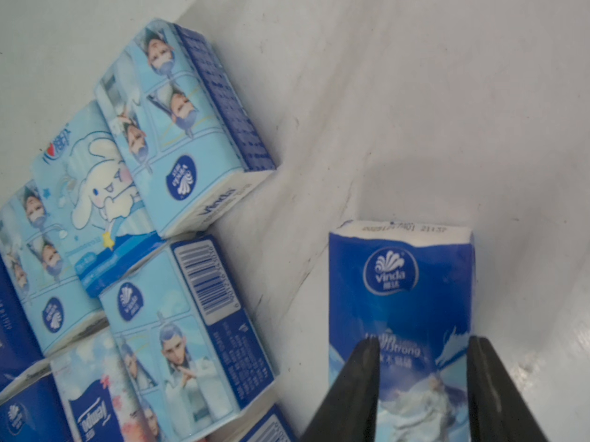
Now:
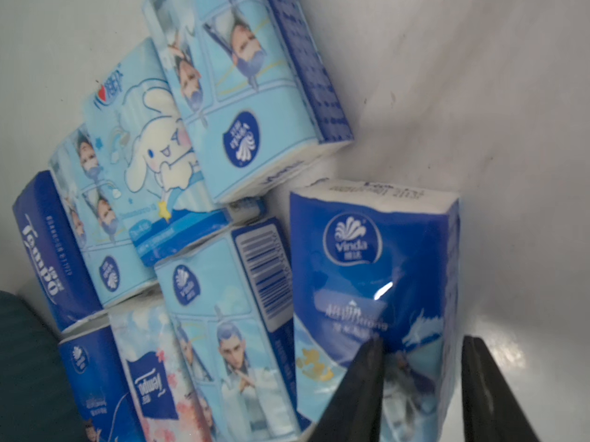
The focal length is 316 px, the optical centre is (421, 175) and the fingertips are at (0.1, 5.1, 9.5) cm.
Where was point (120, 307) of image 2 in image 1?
[63, 350]
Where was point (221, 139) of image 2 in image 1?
[164, 180]
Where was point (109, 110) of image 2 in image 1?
[57, 163]
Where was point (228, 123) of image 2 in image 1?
[170, 167]
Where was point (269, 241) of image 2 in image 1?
[206, 253]
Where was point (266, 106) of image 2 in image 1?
[200, 149]
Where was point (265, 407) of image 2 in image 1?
[206, 395]
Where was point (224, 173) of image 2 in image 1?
[168, 207]
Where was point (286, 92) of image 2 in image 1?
[215, 136]
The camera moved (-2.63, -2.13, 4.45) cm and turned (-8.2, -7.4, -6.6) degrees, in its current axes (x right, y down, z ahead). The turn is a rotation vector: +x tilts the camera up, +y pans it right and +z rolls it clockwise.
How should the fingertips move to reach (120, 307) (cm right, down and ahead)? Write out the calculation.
In image 1: (63, 350)
Lens distortion: small
Corrected for the turn = (63, 350) rotated by (8.2, 7.4, 6.6) degrees = (148, 246)
Shift in y = 246 - 307 = -61 px
Pixels from centre = 246 - 175 = 71 px
Depth = (focal length * move down - pixels from centre * move ahead) / shift = (316 * (-2.13) - 71 * 4.45) / (-61) = (-673.08 - 315.95) / (-61) = -989.03 / (-61) = 16.2 cm
Right of the camera: about -15.5 cm
Down from the camera: about 6.3 cm
Offset = (right, down, depth) - fingertips = (-15.5, 6.3, 16.2) - (0.1, 5.1, 9.5) = (-15.6, 1.2, 6.7) cm
If I closed now, would that point be between the fingertips? no
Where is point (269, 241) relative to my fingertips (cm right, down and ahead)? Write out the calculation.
In image 1: (206, 253)
Lens distortion: small
Corrected for the turn = (206, 253) rotated by (8.2, 7.4, 6.6) degrees = (260, 182)
Shift in y = 182 - 241 = -59 px
Pixels from centre = 182 - 175 = 7 px
Depth = (focal length * move down - pixels from centre * move ahead) / shift = (316 * (-2.13) - 7 * 4.45) / (-59) = (-673.08 - 31.15) / (-59) = -704.23 / (-59) = 11.9 cm
Right of the camera: about -5.7 cm
Down from the camera: about 2.3 cm
Offset = (right, down, depth) - fingertips = (-5.7, 2.3, 11.9) - (0.1, 5.1, 9.5) = (-5.8, -2.8, 2.4) cm
If I closed now, would that point be between the fingertips? no
